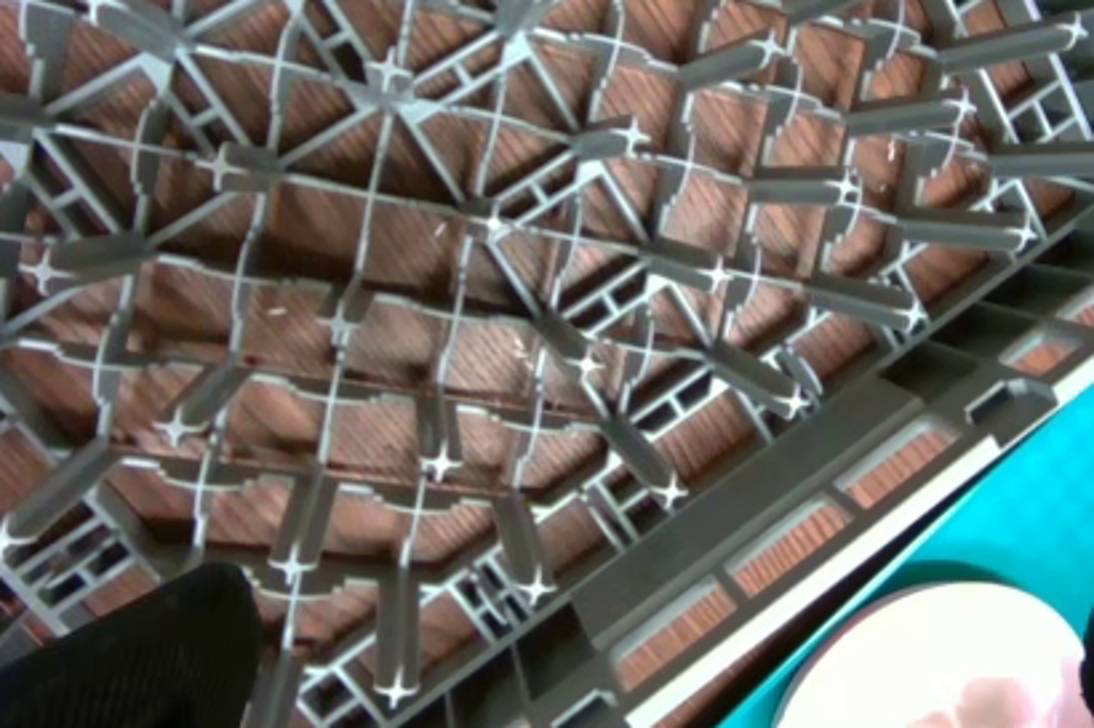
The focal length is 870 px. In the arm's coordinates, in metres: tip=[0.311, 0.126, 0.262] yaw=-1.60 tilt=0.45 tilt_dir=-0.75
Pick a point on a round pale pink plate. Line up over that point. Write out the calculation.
Round pale pink plate: at (935, 694)
Spot straight below the gripper: (470, 314)
Gap right in the picture ~ 0.216 m
Gap up in the picture ~ -0.191 m
Picture right, in the arm's axes = (cos(yaw), sin(yaw)) = (cos(-1.60), sin(-1.60)) = (-0.029, -1.000)
Picture up, in the arm's axes = (-sin(yaw), cos(yaw)) = (1.000, -0.029)
Move = gap right * picture right + gap up * picture up = 0.216 * (-0.029, -1.000) + (-0.191) * (1.000, -0.029) = (-0.197, -0.210) m
Target = tip + move = (0.311, 0.126) + (-0.197, -0.210) = (0.114, -0.084) m
Length of the move = sqrt((-0.197)**2 + (-0.210)**2) = 0.288 m
Already lined up (within 0.02 m)? 0.288 >= 0.02, so no
